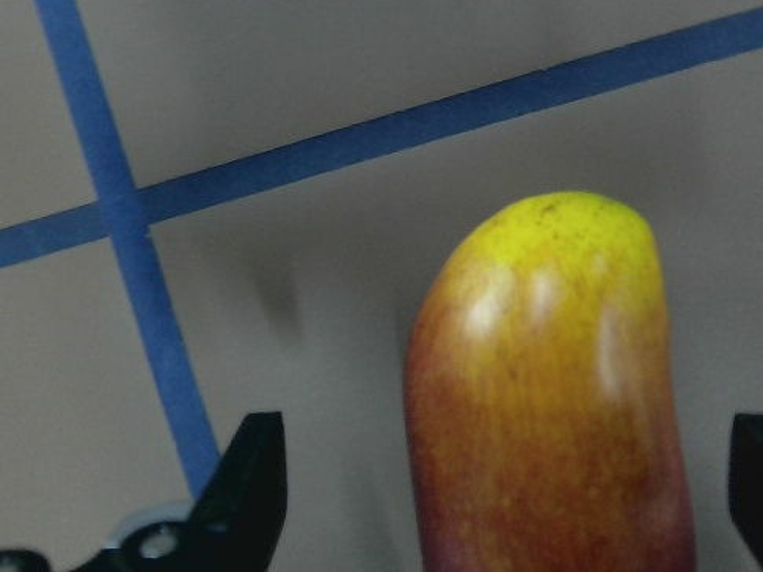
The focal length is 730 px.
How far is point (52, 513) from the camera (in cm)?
19.2
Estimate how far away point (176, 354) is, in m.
0.19
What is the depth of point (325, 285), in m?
0.19
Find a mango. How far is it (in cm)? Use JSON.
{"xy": [545, 399], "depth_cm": 15.0}
